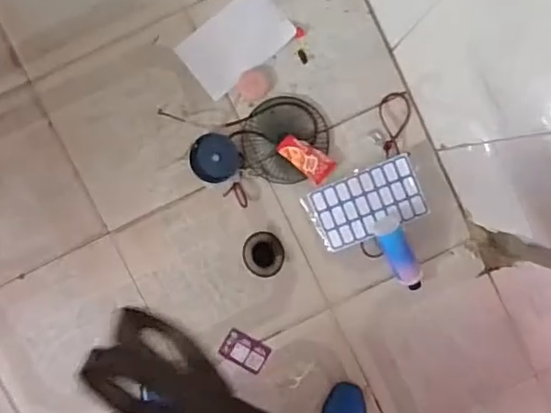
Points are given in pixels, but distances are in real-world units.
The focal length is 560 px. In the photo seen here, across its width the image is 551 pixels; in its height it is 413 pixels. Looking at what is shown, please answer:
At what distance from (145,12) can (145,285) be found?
19.20 inches

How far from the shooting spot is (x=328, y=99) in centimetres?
101.4

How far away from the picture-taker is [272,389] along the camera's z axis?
3.361 ft

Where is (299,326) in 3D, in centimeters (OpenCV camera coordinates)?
(4.5, 22.2, 102.9)

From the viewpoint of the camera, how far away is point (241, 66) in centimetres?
99.4

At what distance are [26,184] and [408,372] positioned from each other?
777 millimetres

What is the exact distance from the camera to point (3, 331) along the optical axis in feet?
3.440

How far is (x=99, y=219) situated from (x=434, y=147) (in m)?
0.621

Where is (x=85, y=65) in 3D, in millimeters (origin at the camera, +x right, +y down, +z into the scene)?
(-333, -248, 1013)

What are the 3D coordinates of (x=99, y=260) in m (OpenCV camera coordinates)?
(-0.320, 0.098, 1.039)

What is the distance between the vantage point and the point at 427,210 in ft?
3.259

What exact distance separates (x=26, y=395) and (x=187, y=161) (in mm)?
515

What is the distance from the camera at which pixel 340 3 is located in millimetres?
996

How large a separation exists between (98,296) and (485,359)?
0.731 meters

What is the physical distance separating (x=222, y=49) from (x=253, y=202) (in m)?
0.271

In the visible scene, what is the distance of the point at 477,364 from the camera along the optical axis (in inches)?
40.43

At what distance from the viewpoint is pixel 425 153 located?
1008mm

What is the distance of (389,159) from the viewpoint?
0.997m
